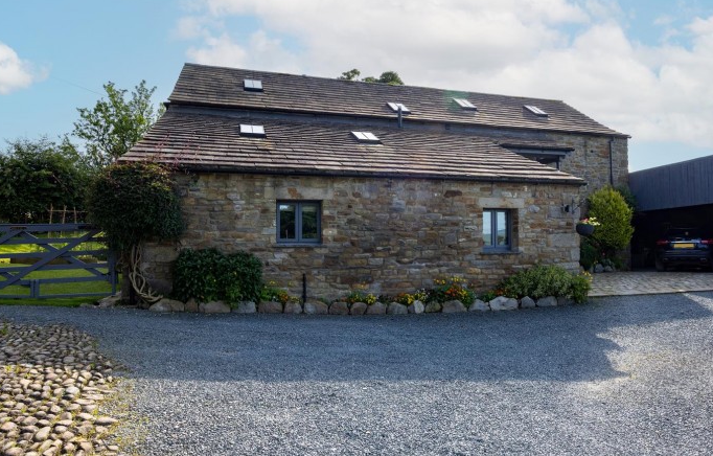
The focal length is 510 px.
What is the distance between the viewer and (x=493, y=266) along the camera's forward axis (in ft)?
38.3

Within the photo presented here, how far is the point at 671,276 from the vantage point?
1504 centimetres

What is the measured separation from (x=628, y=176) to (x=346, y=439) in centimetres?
1838

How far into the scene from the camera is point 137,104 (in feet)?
87.7

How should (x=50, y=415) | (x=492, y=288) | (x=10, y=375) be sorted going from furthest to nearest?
(x=492, y=288) → (x=10, y=375) → (x=50, y=415)

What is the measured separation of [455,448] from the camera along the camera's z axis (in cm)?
403

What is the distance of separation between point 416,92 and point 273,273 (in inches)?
434

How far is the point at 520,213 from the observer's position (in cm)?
1198

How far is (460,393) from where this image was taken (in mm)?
5354

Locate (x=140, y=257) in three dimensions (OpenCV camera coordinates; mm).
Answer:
(-4252, 585, 10040)

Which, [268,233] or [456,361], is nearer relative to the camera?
[456,361]

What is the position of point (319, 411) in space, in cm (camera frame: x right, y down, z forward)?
(-34, 171, 472)

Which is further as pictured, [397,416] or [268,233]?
[268,233]

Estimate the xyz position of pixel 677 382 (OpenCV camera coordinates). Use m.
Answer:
(3.78, 1.81, 5.88)

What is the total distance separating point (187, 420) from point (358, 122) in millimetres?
12792

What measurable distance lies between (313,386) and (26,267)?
25.8 ft

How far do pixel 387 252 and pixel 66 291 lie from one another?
7260 mm

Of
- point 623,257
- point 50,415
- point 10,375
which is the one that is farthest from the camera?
point 623,257

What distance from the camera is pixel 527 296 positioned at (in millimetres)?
11225

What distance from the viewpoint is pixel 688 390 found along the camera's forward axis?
18.3 ft

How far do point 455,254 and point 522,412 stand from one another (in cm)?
677

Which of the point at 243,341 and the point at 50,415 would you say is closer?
the point at 50,415

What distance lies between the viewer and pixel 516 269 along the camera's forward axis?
11.8 meters
